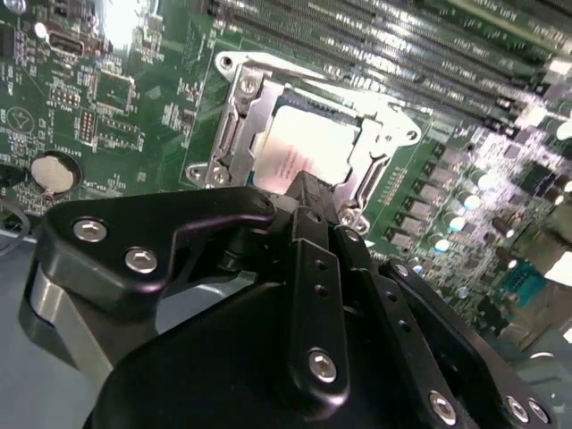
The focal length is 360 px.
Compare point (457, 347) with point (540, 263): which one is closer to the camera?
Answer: Point (457, 347)
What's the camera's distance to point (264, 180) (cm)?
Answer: About 17.8 centimeters
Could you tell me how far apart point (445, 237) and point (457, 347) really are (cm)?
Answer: About 11.9 centimeters
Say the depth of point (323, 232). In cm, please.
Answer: About 11.8 centimeters
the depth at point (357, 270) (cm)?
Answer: About 10.7 centimeters
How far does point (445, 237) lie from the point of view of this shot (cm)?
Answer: About 20.6 centimeters
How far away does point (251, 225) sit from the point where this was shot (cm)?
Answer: About 11.3 centimeters
